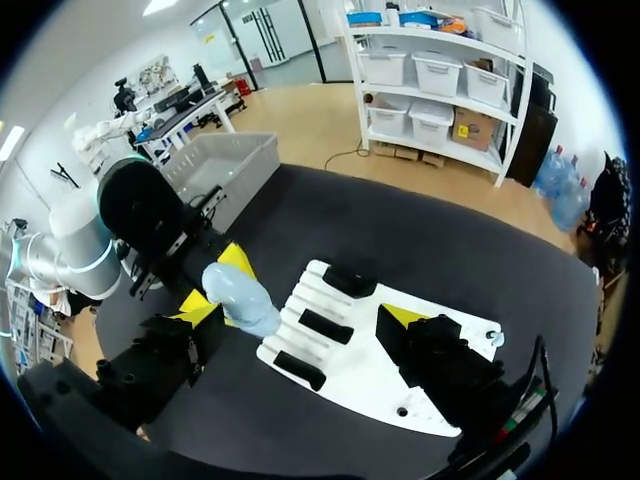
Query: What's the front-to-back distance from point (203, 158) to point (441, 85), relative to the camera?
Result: Looks like 23.0 cm.
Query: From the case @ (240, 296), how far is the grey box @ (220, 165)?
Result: approx 54.0 cm
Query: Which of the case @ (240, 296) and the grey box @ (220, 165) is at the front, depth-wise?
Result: The case is the nearer one.
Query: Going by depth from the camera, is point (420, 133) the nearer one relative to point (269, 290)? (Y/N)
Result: N
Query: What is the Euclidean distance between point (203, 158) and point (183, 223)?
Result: The distance is about 52.6 cm.
